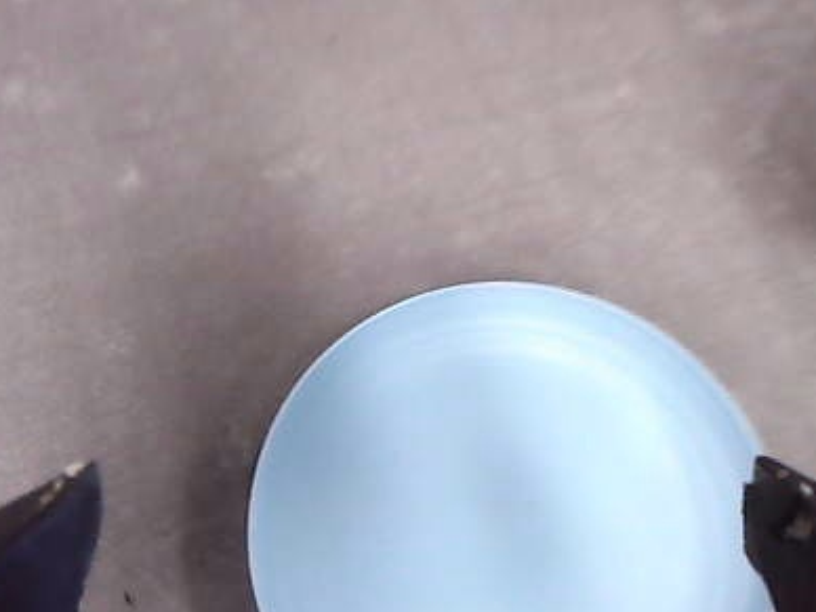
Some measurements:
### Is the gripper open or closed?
Open

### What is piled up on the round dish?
Nothing, the dish is empty.

### TCP to the plate at <512, 543>, side/vertical/depth components (metres)?
Right 0.034m, down 0.149m, forward 0.202m.

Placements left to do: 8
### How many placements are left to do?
8 placements

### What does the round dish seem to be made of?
Smooth plastic or glazed ceramic

